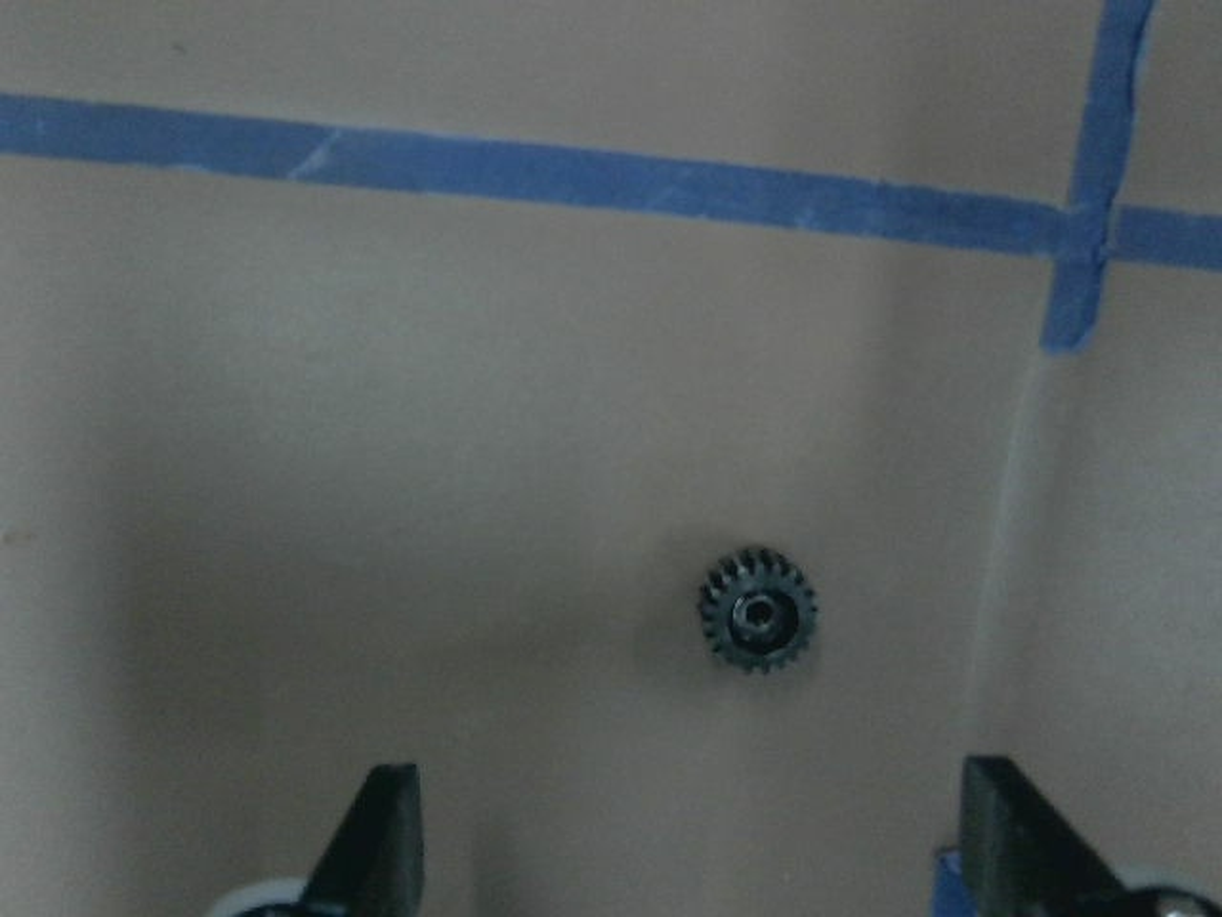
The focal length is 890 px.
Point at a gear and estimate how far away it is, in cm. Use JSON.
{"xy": [757, 600], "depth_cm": 16.8}
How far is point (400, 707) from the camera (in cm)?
17.3
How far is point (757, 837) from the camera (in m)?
0.181
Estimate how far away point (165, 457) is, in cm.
16.3
